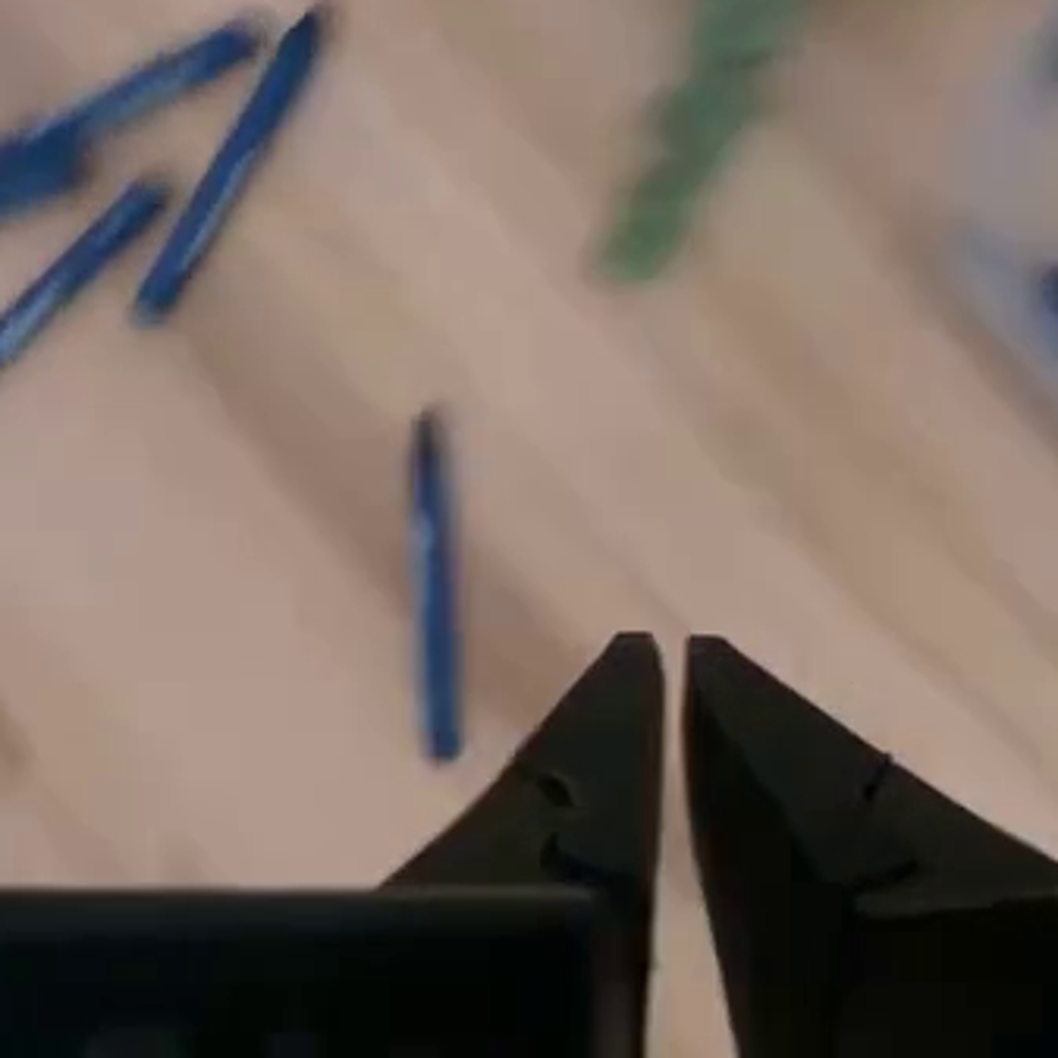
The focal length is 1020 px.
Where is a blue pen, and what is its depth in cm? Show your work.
Position in the image: (246, 145)
Edges: (144, 320), (325, 4)
Size in the image = √((325 − 144)² + (320 − 4)²) = 364 px
True size ≈ 8.8 cm
Depth = focal length × true size / size in the image = 1020 × 8.8 / 364 = 24.7 cm
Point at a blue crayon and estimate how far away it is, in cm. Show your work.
Position in the image: (434, 522)
Edges: (426, 412), (443, 761)
Size in the image = √((443 − 426)² + (761 − 412)²) = 349 px
True size ≈ 8.8 cm
Depth = focal length × true size / size in the image = 1020 × 8.8 / 349 = 25.7 cm
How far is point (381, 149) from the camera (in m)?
0.241
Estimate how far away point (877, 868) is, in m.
0.060
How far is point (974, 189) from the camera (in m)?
0.221
